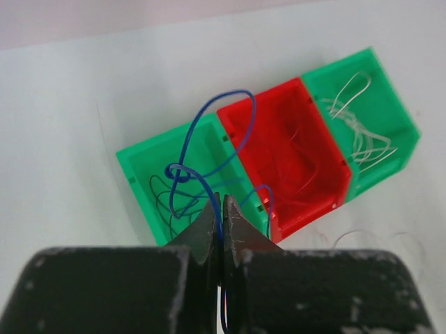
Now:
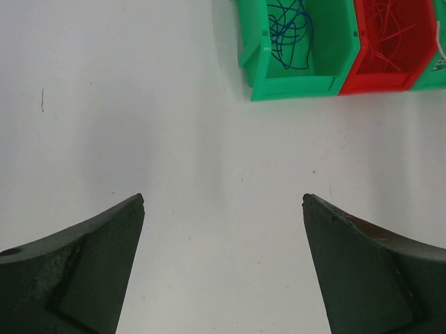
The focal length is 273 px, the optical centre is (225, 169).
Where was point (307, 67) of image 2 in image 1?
hidden
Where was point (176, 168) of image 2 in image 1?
out of view
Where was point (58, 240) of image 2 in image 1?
on the gripper
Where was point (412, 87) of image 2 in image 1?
[346, 200]
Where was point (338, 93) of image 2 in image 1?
hidden
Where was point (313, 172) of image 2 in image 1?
hidden
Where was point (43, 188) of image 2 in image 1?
out of view
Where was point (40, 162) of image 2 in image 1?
out of view
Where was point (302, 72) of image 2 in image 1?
hidden
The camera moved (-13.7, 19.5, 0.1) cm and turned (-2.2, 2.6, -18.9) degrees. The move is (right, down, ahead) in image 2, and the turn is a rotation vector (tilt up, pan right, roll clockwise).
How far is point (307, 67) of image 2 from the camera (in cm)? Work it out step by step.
Same point in image 1: hidden, so can't triangulate
Depth by eye: about 37.3 cm
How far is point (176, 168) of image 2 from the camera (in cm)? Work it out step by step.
Same point in image 1: out of view, so can't triangulate
Depth by eye: about 32.3 cm
